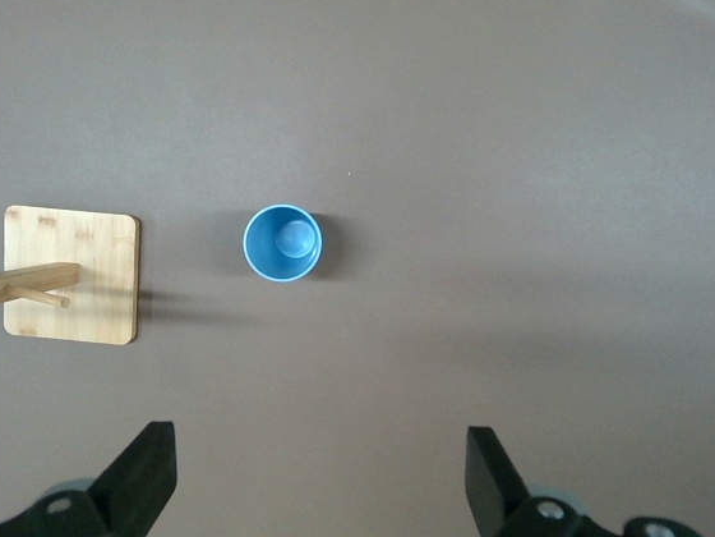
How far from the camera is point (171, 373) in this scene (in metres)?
0.620

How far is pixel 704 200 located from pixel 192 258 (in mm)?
626

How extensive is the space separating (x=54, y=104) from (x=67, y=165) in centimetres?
7.3

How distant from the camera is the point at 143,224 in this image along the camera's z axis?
0.599m

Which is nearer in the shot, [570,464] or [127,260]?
[127,260]

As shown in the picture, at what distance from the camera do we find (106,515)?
0.366 feet

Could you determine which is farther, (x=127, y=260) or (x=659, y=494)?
(x=659, y=494)

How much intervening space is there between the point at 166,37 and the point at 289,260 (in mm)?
298

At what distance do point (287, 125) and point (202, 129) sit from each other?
103 millimetres

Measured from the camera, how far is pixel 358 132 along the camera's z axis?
0.588 metres

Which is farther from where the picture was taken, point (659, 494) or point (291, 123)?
point (659, 494)

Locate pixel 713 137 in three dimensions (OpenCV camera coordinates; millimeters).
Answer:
(425, -156, 590)

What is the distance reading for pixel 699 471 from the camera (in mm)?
636

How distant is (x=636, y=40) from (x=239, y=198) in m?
0.505

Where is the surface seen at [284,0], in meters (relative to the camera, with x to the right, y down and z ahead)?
(-0.086, -0.312, 0.571)

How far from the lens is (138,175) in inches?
23.33

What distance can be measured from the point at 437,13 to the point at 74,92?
0.439 metres

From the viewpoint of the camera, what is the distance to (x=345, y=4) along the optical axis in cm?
57.1

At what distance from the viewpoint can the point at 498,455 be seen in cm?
13.0

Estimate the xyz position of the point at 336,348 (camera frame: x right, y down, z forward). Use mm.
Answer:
(-26, 99, 616)

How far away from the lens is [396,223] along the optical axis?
0.600m
